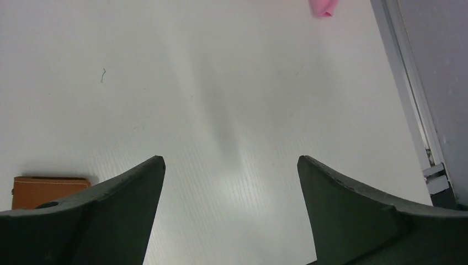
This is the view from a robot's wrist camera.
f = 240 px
the wallet depth (from camera): 256 mm.
the wallet side relative to gripper (left/right): Left.
